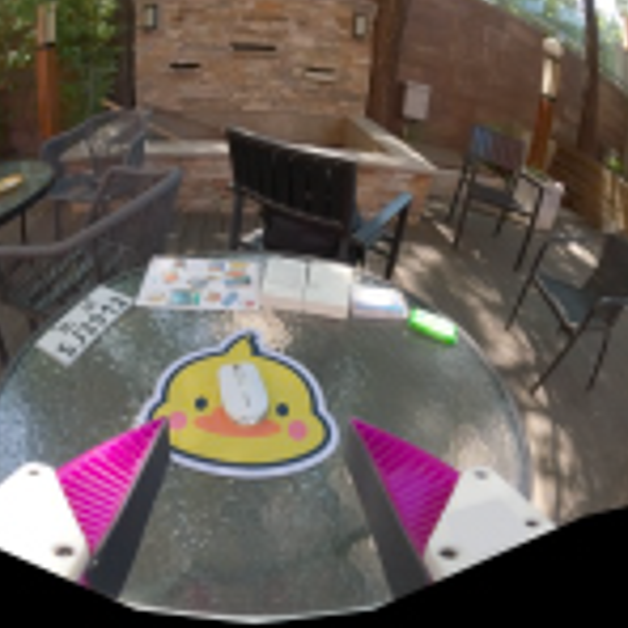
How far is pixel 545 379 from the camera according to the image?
146.0 cm

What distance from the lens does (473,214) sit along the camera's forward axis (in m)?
3.134

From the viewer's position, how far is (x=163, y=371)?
18.97 inches

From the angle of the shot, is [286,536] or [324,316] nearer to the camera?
[286,536]

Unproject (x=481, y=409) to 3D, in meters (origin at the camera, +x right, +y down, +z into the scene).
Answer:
(0.262, 0.148, 0.517)

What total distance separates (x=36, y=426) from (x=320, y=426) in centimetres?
37.3

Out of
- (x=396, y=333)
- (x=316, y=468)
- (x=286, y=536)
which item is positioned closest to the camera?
(x=286, y=536)

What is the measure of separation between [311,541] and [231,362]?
0.900 feet

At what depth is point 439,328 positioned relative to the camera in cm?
62.3

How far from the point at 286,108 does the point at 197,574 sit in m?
4.225

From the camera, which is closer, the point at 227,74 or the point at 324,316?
the point at 324,316

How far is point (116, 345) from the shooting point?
19.61 inches

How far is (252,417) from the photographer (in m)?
0.429

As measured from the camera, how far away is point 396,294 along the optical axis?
678 mm

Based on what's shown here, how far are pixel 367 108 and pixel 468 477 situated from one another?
4456mm

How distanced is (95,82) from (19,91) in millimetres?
1196

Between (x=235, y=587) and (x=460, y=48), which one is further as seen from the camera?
(x=460, y=48)

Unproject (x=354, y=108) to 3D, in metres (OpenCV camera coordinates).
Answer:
(0.539, -2.321, 3.774)

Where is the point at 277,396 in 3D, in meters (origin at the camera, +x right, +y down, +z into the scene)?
(-0.046, 0.111, 0.487)

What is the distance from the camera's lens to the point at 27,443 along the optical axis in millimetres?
341

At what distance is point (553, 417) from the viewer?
1430 mm

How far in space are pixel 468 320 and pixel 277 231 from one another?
120.6 cm

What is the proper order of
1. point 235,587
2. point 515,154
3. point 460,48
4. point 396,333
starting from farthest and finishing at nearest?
point 460,48
point 515,154
point 396,333
point 235,587
